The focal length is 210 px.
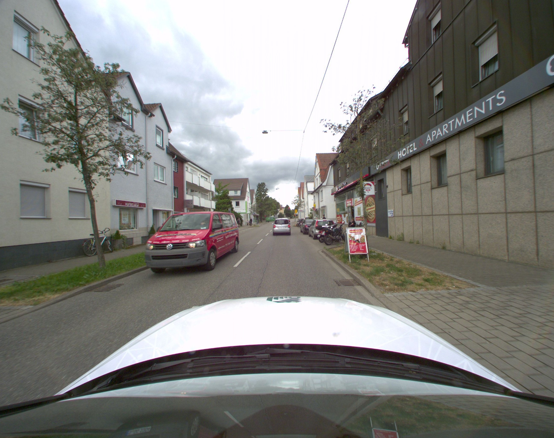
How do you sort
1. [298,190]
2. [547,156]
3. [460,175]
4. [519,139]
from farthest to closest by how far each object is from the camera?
[298,190]
[460,175]
[519,139]
[547,156]

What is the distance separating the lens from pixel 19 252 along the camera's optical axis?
728cm

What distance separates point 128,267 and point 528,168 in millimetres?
11787

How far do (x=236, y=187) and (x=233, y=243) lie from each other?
1836 inches

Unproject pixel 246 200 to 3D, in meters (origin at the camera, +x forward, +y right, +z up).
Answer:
(52.82, -8.81, 4.24)

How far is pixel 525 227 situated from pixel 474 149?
2.79 m

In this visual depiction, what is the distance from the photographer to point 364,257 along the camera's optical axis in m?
7.10

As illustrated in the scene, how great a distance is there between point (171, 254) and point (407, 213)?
1069cm

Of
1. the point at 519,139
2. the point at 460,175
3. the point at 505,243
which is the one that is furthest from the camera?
the point at 460,175

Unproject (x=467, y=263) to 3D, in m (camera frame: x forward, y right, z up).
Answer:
(5.81, 5.24, -1.27)

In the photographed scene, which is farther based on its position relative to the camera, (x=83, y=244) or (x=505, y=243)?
(x=83, y=244)

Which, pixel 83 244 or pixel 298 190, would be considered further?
pixel 298 190

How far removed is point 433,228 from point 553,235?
12.8 feet

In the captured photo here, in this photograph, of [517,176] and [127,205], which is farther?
[127,205]

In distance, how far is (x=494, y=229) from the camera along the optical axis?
6.21 metres

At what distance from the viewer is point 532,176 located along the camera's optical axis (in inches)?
205

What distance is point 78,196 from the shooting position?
380 inches

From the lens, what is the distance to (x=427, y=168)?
8.99 meters

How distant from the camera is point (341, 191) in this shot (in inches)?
879

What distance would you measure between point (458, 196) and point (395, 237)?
469cm

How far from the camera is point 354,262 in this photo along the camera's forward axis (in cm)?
655

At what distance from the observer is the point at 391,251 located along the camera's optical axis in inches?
324

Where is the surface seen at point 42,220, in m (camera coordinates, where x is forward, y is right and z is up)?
(8.03, -9.22, -0.12)
